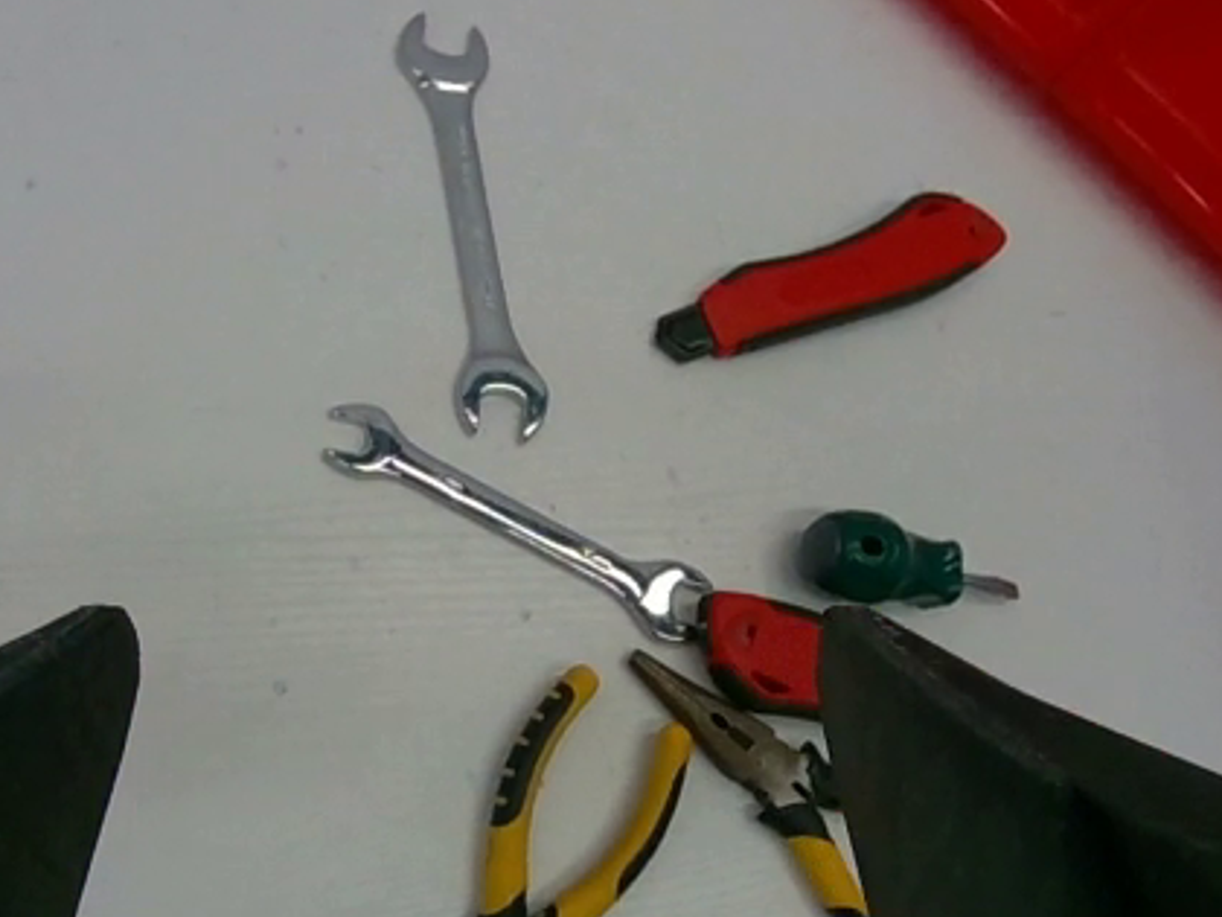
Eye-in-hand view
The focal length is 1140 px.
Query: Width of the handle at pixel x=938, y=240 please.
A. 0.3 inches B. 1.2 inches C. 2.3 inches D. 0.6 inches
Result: B
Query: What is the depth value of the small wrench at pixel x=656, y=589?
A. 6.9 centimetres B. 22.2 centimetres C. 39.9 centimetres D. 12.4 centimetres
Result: C
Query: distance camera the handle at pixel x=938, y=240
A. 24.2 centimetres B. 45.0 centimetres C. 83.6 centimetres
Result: B
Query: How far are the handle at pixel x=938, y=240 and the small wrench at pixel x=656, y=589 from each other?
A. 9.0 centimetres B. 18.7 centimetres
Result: B
